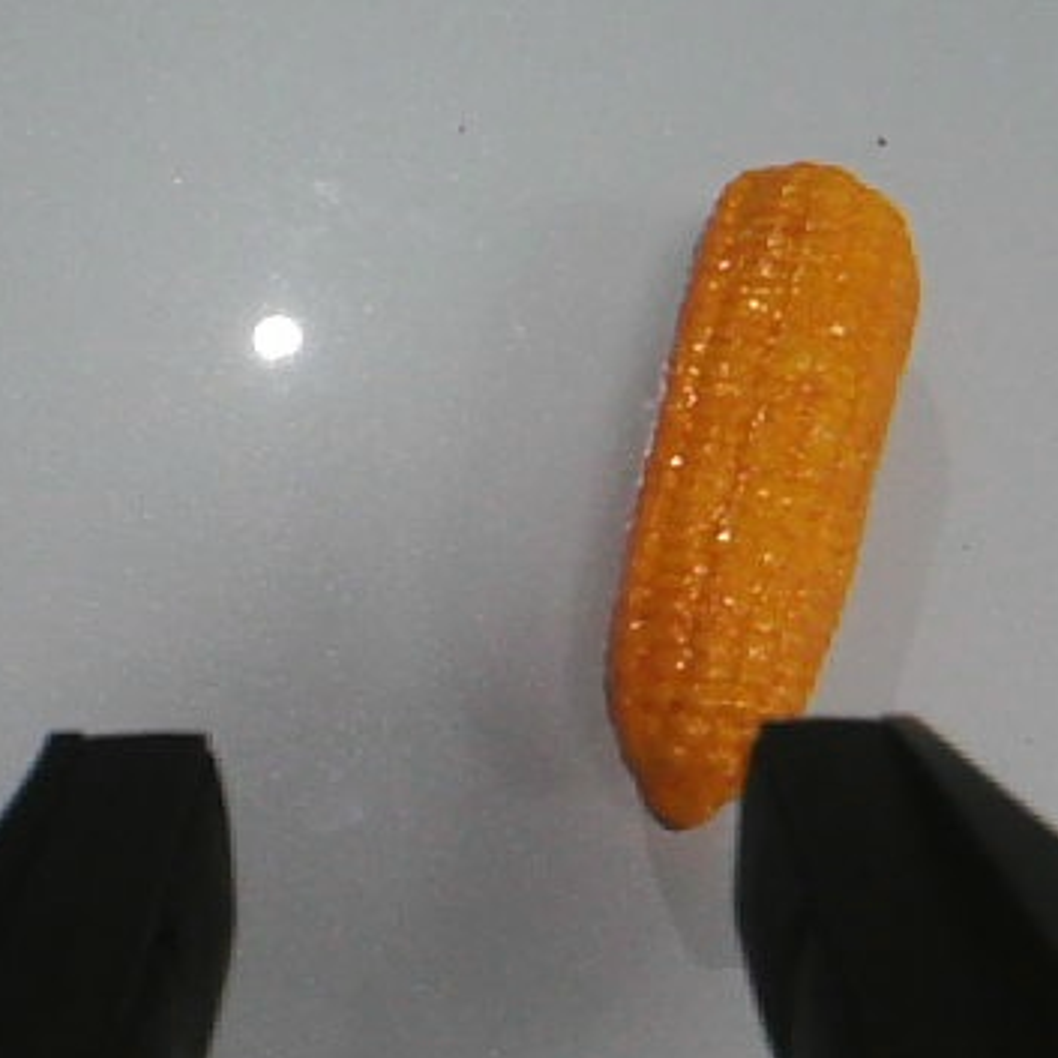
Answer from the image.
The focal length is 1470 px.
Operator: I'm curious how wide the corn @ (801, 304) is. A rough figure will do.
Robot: 4 centimetres.
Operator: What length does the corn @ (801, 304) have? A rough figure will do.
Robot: 13 centimetres.
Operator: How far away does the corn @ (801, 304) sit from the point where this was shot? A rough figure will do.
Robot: 28 centimetres.
